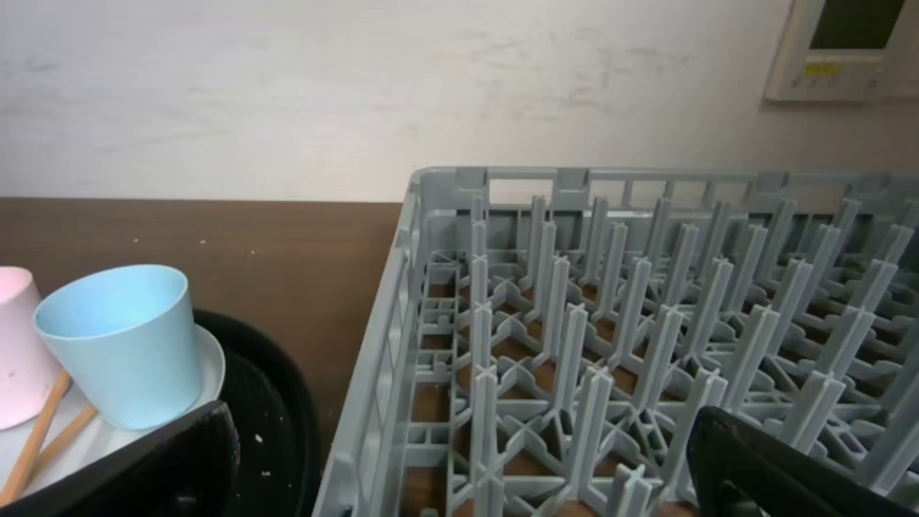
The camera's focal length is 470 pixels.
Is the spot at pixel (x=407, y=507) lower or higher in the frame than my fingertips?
lower

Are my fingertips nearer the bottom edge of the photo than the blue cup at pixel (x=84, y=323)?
yes

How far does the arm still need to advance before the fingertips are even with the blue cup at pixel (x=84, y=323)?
approximately 16.7 cm

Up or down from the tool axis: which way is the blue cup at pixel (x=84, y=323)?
down

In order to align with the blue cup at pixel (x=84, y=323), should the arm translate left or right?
left

